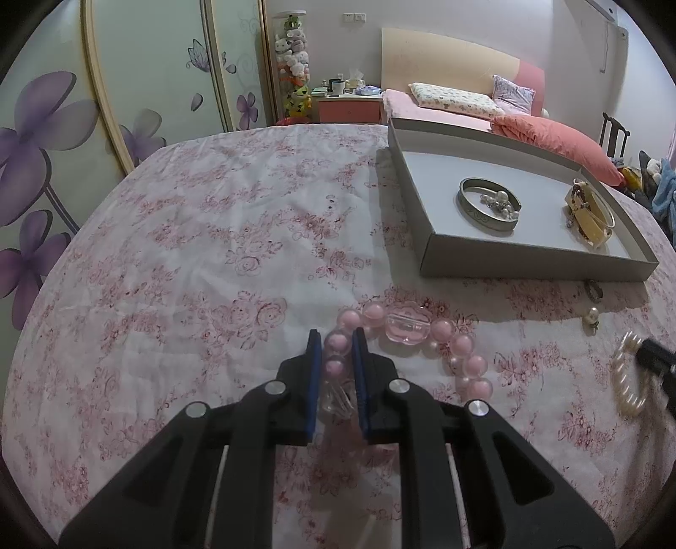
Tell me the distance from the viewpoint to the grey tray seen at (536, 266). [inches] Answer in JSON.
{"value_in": 5.3}
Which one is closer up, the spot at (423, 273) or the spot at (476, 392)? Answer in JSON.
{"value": "spot at (476, 392)"}
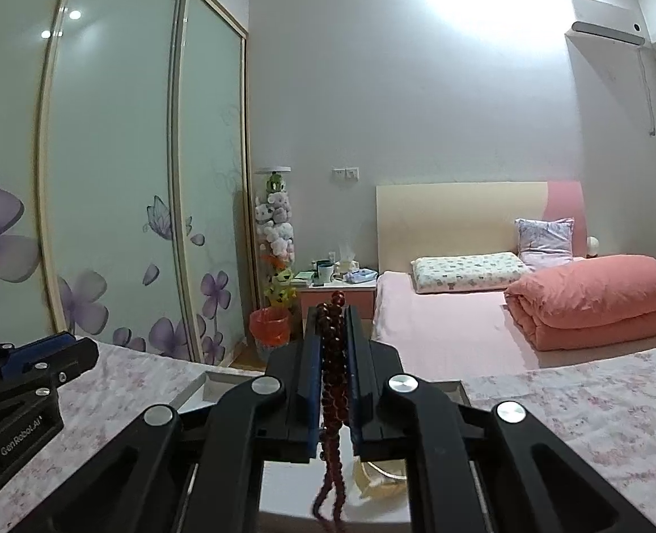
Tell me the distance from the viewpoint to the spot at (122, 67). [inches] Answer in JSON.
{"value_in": 42.2}
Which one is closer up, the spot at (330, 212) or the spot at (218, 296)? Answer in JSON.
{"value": "spot at (218, 296)"}
